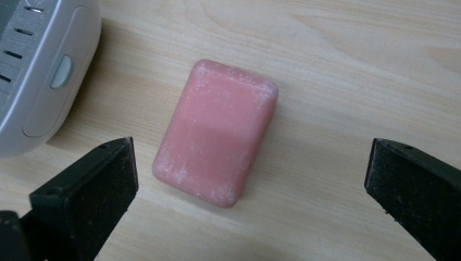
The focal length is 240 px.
Given the soap bar, is the soap dish at (x=33, y=70) down or up from it in the picture?
Up

Quick one: the soap bar wider than 0.07 metres?
No

In the photo, is the soap bar further right or further left than the soap dish at (x=33, y=70)?
Right

